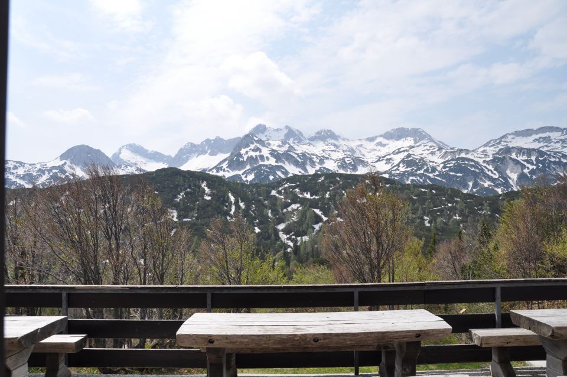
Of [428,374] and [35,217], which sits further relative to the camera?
[35,217]

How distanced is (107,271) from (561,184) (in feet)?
163

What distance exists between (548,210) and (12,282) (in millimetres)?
47899

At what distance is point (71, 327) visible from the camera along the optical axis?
459 centimetres

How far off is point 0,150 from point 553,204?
49.9 meters

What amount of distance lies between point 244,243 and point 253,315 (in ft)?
104

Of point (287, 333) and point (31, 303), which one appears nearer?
point (287, 333)

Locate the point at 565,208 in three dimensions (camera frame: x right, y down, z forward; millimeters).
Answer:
(31021, 2241, 41062)

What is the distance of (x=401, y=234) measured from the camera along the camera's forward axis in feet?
80.7

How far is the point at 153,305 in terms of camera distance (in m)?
4.50

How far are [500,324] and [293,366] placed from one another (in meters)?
2.62

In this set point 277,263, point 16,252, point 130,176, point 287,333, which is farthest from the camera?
point 277,263

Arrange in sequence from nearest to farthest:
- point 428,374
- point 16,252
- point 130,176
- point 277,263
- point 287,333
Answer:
point 287,333 < point 428,374 < point 16,252 < point 130,176 < point 277,263

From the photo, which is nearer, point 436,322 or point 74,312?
point 436,322

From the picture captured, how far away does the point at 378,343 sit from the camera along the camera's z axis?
3.51 metres

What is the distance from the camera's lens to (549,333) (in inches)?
144

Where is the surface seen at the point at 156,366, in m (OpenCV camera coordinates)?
(-1.52, 2.12, 4.47)

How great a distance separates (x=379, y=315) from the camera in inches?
156

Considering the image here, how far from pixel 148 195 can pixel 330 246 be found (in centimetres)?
1428

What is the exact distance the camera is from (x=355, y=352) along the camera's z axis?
438 cm

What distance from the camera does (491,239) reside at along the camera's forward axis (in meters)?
51.9

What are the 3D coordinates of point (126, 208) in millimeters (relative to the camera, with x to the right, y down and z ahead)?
(-11184, 1453, 26625)

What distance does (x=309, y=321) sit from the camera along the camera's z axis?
12.2 ft
